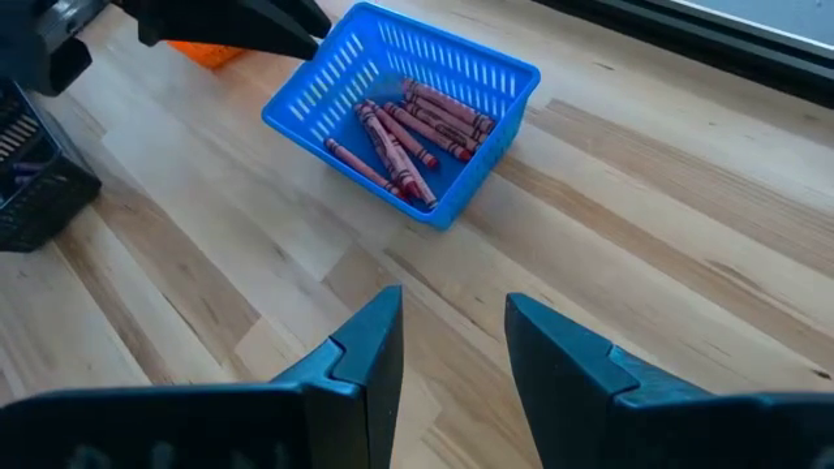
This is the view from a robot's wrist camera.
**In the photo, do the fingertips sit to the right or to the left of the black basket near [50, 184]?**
Right

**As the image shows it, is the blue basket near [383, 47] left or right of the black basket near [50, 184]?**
Right

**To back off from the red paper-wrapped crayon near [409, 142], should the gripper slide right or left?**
Right

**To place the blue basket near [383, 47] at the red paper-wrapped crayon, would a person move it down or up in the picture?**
Down

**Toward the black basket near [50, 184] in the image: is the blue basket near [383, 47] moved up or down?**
Down

